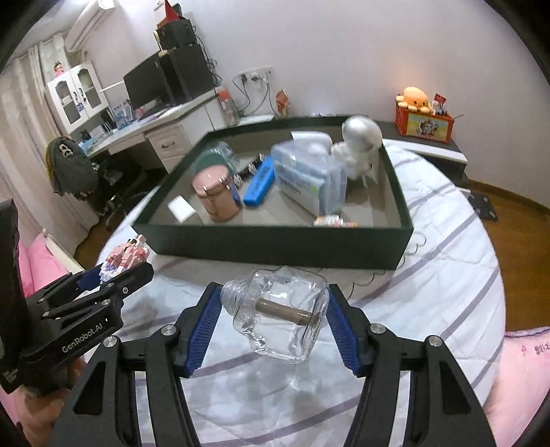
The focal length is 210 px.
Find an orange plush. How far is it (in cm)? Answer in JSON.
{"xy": [413, 100], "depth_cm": 72.1}
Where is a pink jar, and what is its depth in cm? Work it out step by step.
Location: (215, 188)
Edges: (201, 201), (234, 184)
Apparent size = sqrt((234 - 201)^2 + (201 - 184)^2) = 37 px
Real size: about 4.2 cm
Distance = focal length * real size / apparent size = 210 * 4.2 / 37 = 23.8 cm
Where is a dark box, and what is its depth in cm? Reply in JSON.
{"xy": [289, 241], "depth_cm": 16.3}
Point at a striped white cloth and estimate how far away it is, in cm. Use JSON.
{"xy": [245, 398], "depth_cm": 12.3}
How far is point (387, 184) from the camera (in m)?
0.19
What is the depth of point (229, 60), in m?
1.01
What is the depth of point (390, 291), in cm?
15.3
